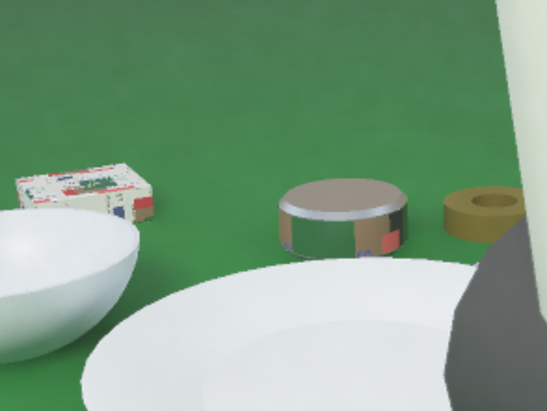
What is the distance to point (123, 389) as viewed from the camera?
50.7 cm

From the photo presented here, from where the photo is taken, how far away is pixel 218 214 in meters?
0.81

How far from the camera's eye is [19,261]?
0.66m

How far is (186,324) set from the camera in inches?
22.83

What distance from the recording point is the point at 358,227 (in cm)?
68.0

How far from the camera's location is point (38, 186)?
2.649ft
